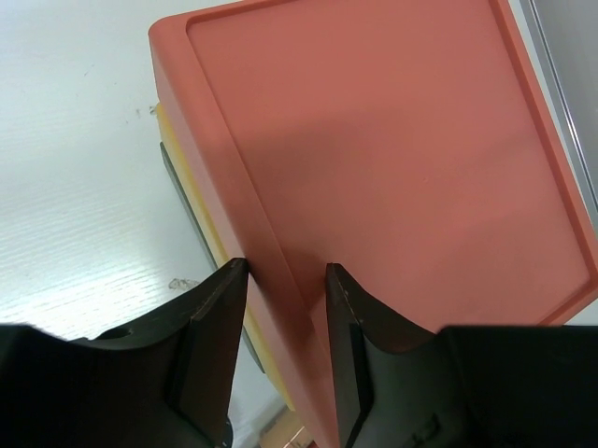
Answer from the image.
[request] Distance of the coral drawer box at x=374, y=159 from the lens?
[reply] 6.3 inches
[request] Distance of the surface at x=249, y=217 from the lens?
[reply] 5.5 inches
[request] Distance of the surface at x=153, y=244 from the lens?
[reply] 13.1 inches
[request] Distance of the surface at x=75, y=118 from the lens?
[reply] 12.6 inches
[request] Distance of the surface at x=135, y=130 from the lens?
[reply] 13.2 inches
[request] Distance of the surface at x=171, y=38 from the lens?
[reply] 5.3 inches
